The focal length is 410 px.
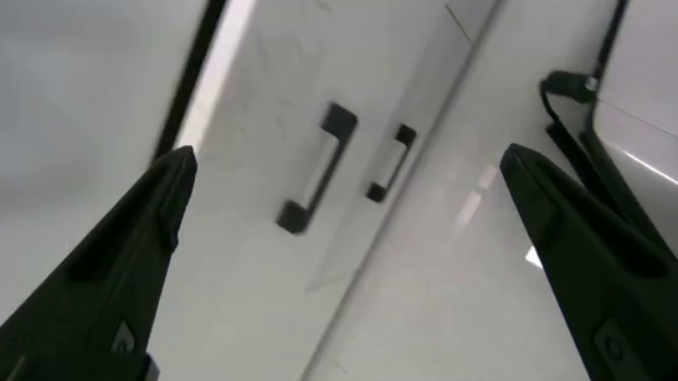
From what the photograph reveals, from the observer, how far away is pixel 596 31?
585mm

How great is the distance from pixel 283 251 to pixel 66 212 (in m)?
0.198

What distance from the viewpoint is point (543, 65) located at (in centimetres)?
61.3

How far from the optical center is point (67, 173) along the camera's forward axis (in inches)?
7.23

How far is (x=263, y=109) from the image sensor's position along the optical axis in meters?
0.260

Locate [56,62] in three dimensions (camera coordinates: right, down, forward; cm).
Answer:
(-11.4, -5.2, 15.8)

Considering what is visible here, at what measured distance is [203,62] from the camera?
0.210 metres

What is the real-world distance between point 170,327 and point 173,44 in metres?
0.206

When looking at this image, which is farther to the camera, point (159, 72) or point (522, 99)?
point (522, 99)

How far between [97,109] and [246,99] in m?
0.086

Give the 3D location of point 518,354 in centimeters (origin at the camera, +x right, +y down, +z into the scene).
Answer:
(27.3, 25.0, 62.7)

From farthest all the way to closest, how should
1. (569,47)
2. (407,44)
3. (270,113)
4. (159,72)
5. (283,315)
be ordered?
1. (569,47)
2. (283,315)
3. (407,44)
4. (270,113)
5. (159,72)

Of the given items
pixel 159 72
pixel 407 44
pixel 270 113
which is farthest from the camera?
pixel 407 44

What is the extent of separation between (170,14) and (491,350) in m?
0.652

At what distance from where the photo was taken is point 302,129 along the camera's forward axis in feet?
0.983

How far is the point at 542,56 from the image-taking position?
2.015ft

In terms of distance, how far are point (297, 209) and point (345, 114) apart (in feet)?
0.274

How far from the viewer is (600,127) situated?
1.372 feet

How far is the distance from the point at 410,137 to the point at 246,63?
10.53 inches

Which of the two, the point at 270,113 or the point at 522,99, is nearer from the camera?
the point at 270,113

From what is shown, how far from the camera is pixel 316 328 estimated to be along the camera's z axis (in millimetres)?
544

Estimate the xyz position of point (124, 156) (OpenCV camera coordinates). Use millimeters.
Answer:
(-109, -17, 202)

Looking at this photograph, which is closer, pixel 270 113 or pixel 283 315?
pixel 270 113
